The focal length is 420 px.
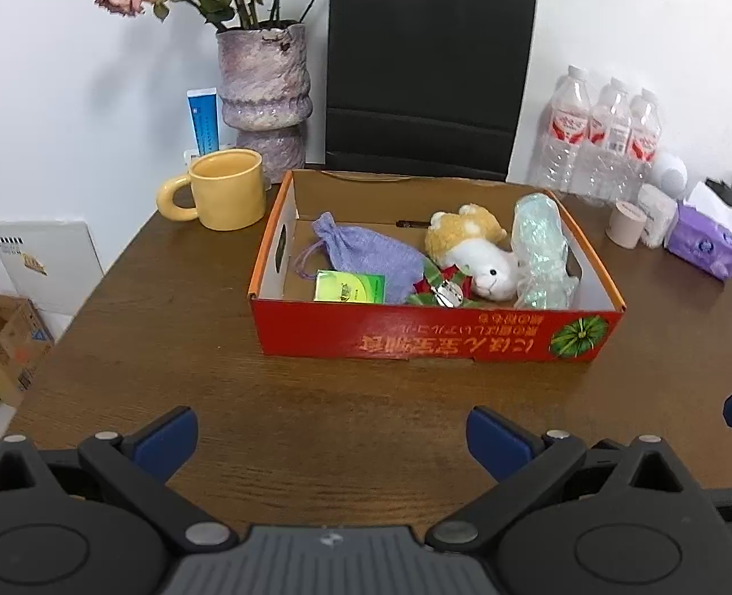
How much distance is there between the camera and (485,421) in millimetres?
131

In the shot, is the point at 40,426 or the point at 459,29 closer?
the point at 40,426

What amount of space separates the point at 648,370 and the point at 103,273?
1113mm

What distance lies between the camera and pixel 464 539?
5.7 cm

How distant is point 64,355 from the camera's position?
34.6 centimetres

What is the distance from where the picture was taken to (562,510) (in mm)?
59

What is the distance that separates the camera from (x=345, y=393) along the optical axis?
344mm

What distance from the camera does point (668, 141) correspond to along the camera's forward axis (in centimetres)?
58.5

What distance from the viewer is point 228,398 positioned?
33.1 centimetres

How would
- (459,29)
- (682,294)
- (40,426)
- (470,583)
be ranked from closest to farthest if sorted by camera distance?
(470,583) < (40,426) < (459,29) < (682,294)

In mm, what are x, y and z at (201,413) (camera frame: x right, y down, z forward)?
(-133, 94, 317)

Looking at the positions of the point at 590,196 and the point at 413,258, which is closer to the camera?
the point at 413,258

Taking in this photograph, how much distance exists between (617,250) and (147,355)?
0.626 meters

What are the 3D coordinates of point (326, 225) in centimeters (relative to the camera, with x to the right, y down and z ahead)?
(-4.2, -7.7, 44.6)

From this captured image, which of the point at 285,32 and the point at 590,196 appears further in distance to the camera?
the point at 590,196

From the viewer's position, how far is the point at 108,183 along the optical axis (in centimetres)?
74.7

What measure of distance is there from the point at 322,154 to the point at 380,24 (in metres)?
0.274

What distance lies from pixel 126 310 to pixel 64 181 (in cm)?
60.6

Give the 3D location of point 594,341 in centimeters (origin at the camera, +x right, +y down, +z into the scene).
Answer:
(21.7, 4.0, 35.8)

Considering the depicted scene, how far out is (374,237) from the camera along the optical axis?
0.460 meters

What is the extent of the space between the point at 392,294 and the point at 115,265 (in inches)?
13.36

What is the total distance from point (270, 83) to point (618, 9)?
21.88 inches

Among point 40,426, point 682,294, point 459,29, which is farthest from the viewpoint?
point 682,294
